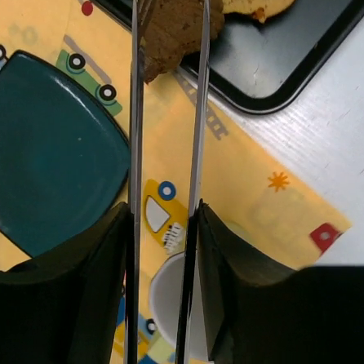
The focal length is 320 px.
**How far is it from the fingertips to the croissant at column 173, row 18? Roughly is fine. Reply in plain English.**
Approximately 7 inches.

